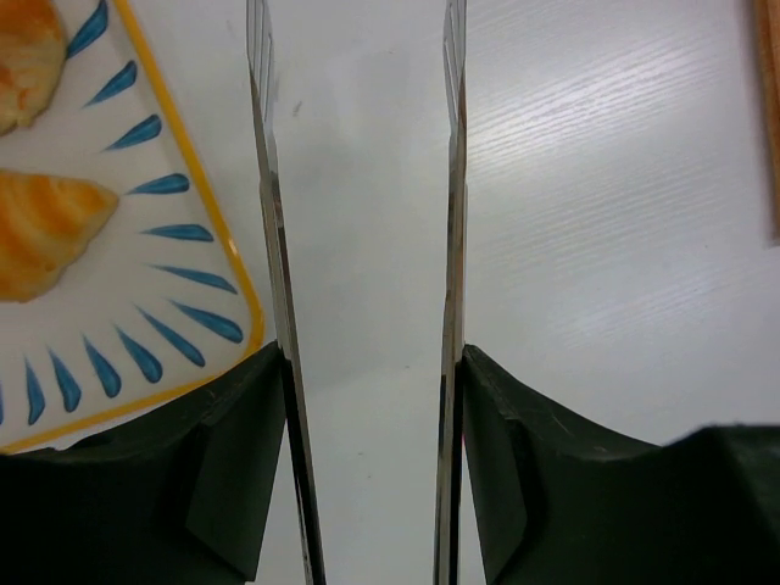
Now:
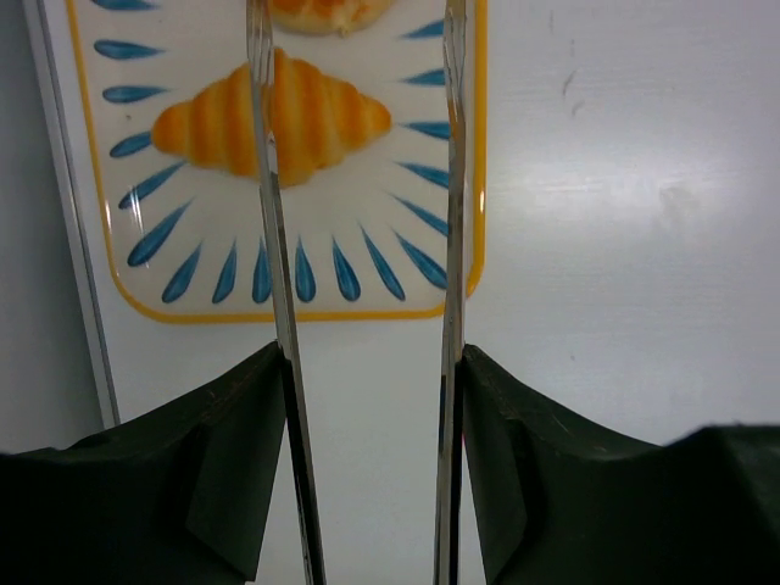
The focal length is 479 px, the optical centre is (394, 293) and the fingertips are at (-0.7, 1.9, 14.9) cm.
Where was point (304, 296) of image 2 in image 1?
[110, 392]
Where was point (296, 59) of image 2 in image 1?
out of view
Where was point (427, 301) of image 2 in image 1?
[227, 359]
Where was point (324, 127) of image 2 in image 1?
[23, 234]
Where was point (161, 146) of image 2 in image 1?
out of view
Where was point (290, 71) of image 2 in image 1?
out of view
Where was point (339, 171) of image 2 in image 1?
[87, 261]
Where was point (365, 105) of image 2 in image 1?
[61, 193]
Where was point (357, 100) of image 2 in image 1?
[50, 191]
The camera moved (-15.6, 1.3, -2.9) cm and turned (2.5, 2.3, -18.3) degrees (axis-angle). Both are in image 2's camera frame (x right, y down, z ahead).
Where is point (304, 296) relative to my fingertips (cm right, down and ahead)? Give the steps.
In image 1: (110, 392)
Lens distortion: small
Corrected for the turn = (110, 392) rotated by (-2.5, -2.3, 18.3) degrees = (61, 316)
Disparity in x = 61 - 304 = -243 px
Pixels from centre = 61 - 394 = -333 px
Depth = (focal length · move right - pixels from centre · move ahead) / disparity = (479 · (-15.6) - (-333) · (-2.9)) / (-243) = (-7472.4 - 965.7) / (-243) = -8438.1 / (-243) = 34.7 cm
Right of the camera = (x - centre x) · depth / focal length = (304 - 394) · 34.7 / 479 = -6.5 cm
Down from the camera = (y - centre y) · depth / focal length = (296 - 293) · 34.7 / 479 = 0.2 cm
Offset = (right, down, depth) - fingertips = (-6.5, 0.2, 34.7) - (-0.7, 1.9, 14.9) = (-5.8, -1.7, 19.8) cm
Would closing now pinch that exact spot? no
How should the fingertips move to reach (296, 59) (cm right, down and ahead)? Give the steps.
In image 1: out of view, so can't triangulate
Depth ≈ 29.1 cm
Right of the camera = (x - centre x) · depth / focal length = (296 - 394) · 29.1 / 479 = -6.0 cm
Down from the camera = (y - centre y) · depth / focal length = (59 - 293) · 29.1 / 479 = -14.2 cm
Offset = (right, down, depth) - fingertips = (-6.0, -14.2, 29.1) - (-0.7, 1.9, 14.9) = (-5.3, -16.1, 14.2) cm
Would closing now pinch that exact spot? no
